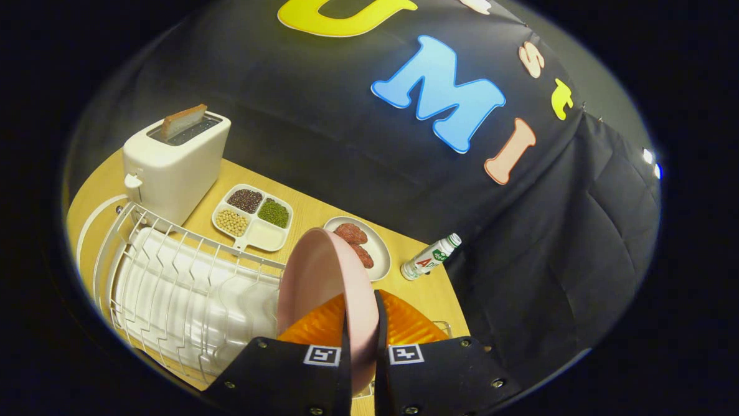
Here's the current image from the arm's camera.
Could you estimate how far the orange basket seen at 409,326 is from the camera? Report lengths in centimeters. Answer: Around 8.7 cm
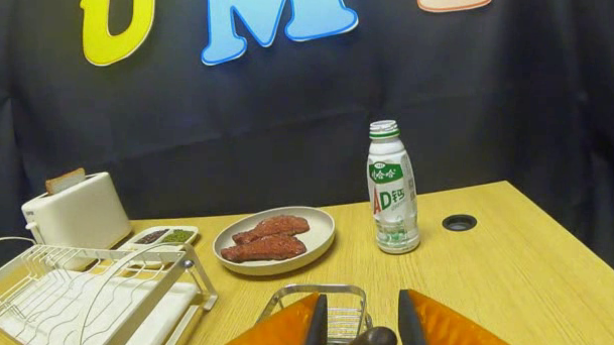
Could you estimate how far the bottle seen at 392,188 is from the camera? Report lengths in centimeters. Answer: Around 38.4 cm
